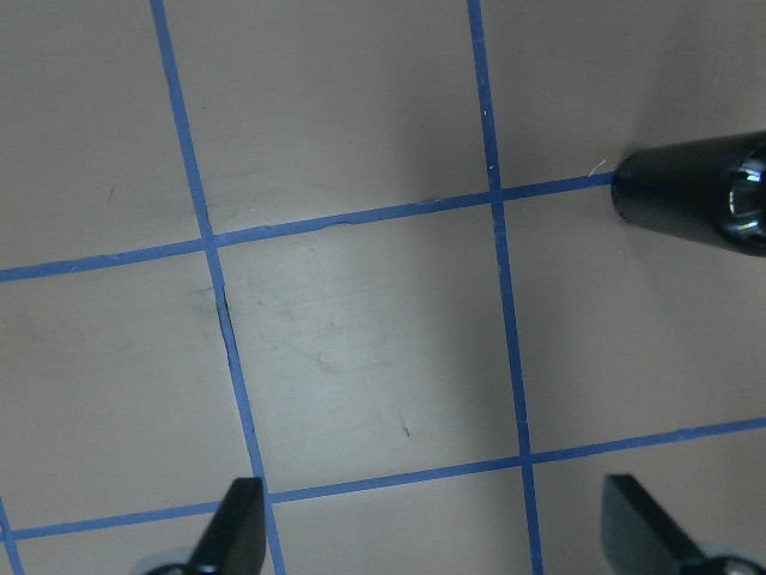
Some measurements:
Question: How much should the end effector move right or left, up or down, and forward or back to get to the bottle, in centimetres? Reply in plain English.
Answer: Estimate: 17.4 cm to the right, 9.8 cm up and 18.2 cm forward.

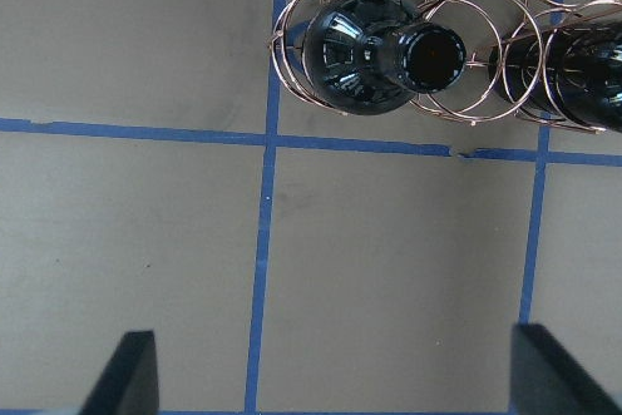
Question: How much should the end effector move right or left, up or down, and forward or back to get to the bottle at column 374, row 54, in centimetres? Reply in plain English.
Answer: Estimate: 3.0 cm to the right, 8.2 cm up and 13.1 cm forward.

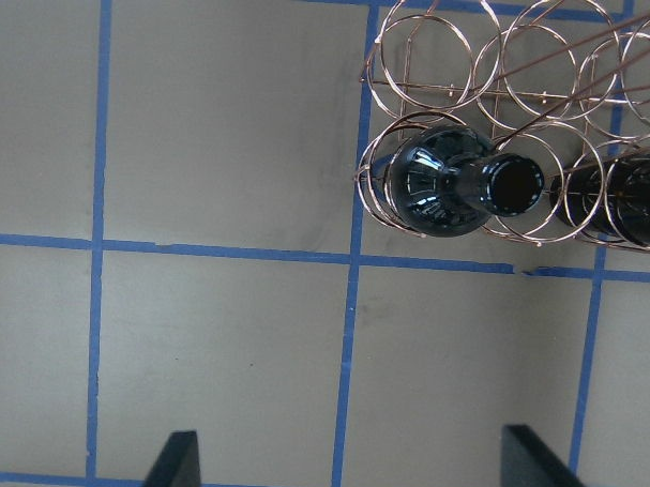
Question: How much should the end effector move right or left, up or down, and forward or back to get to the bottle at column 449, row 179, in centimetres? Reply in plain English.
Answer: Estimate: 6.5 cm to the right, 9.1 cm up and 12.5 cm forward.

